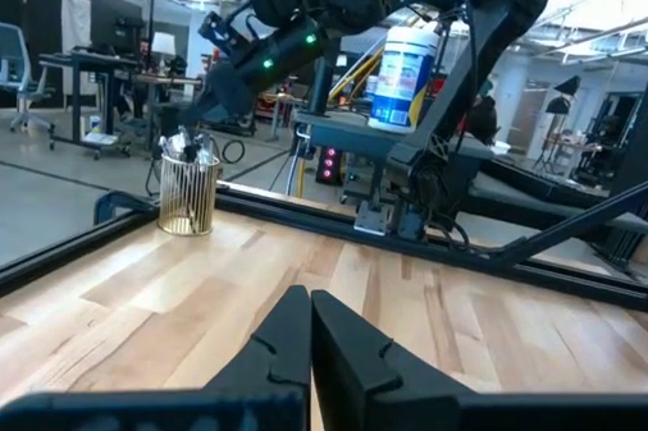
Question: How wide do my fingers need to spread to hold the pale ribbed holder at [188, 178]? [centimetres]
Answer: About 7.5 cm across.

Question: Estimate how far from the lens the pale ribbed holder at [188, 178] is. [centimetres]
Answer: It's roughly 55.8 cm from the lens.

